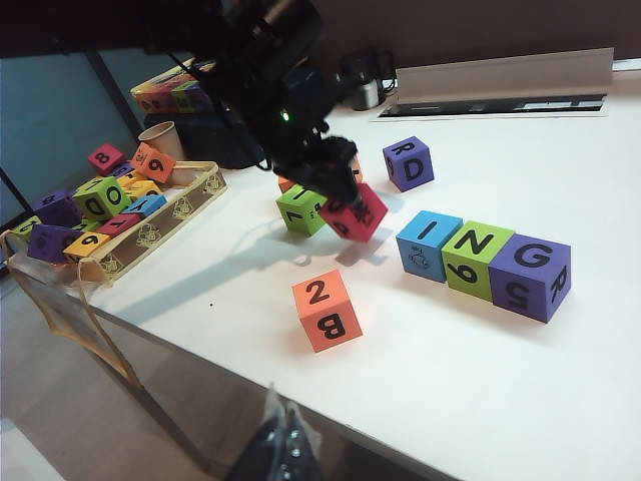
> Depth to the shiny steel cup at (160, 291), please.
Not in frame.
> Give the pixel coordinates of a blue cube.
(428, 244)
> is there a paper cup here
True or false?
True.
> Tell me by how much the surface at (514, 26) is farther from the camera than the purple cube at (531, 276).
About 0.381 meters.
> is there a lime green cube here
True or false?
True.
